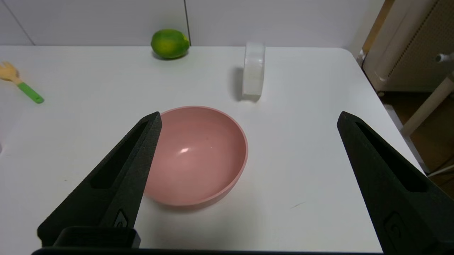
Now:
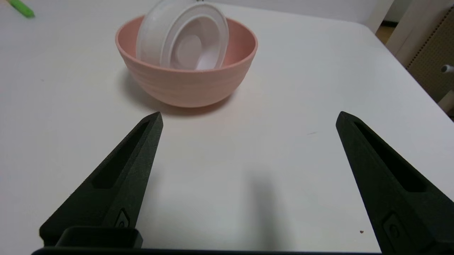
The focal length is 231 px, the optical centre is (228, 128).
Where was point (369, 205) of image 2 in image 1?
on the gripper
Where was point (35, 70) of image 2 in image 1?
[56, 169]
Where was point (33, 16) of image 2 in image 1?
[43, 101]
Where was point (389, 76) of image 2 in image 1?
[368, 119]
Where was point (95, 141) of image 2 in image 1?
hidden
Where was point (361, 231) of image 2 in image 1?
out of view
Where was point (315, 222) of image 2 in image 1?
out of view
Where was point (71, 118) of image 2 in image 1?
hidden
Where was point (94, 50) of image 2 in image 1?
[101, 134]
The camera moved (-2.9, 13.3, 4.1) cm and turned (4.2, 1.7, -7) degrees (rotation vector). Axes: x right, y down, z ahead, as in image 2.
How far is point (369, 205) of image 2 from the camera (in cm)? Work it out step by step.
Same point in image 1: it moves with the camera, so can't triangulate
Estimated depth ≈ 8.8 cm
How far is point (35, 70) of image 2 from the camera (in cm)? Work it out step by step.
Same point in image 1: (56, 169)
Lens distortion: small
Corrected for the turn = (56, 169) rotated by (-4.2, -1.7, 7) degrees = (38, 165)
Disparity in y = 165 - 70 = 95 px
Pixels from centre = 165 - 128 = 37 px
Depth = (focal length · move down - pixels from centre · move ahead) / disparity = (231 · 13.3 - 37 · 4.1) / 95 = (3072.3 - 151.7) / 95 = 2920.6 / 95 = 30.7 cm
